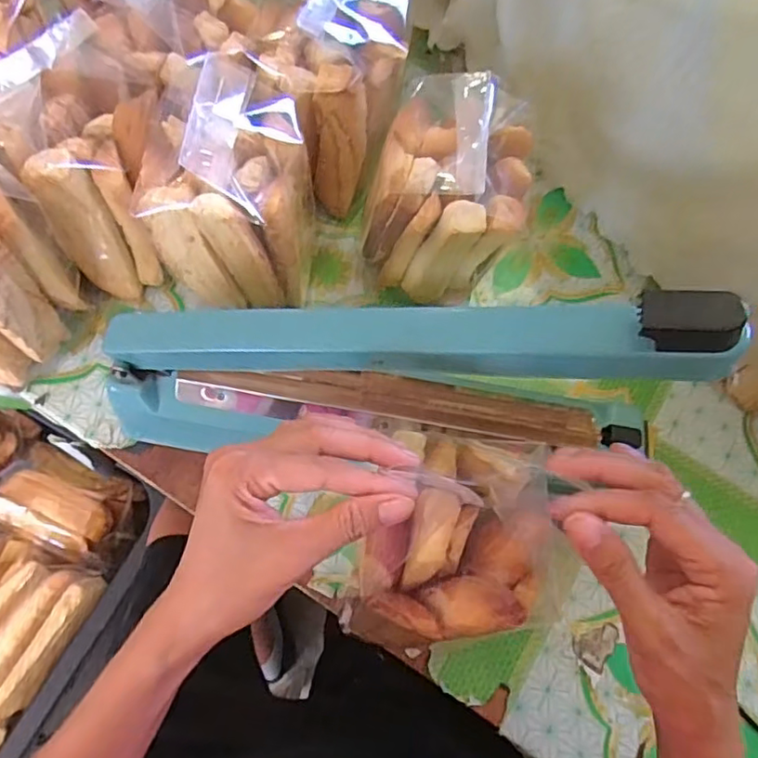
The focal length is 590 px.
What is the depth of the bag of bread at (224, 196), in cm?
45.1
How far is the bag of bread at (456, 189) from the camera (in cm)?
47.5
